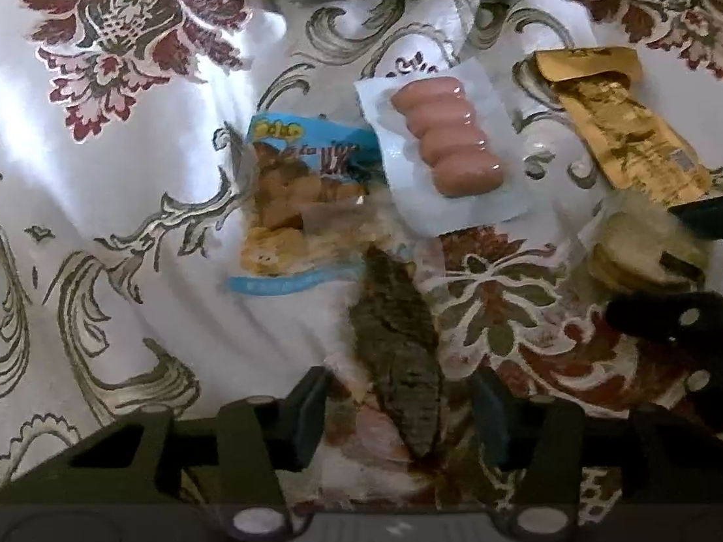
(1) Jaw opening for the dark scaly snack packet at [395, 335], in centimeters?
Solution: Around 2.8 cm
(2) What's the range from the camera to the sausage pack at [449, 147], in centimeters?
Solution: Around 21.0 cm
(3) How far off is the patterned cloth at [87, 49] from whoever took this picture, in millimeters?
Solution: Around 205 mm
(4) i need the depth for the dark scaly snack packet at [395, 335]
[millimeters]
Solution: Around 167 mm
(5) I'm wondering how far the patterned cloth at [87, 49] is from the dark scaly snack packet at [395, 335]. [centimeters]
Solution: Around 22.5 cm
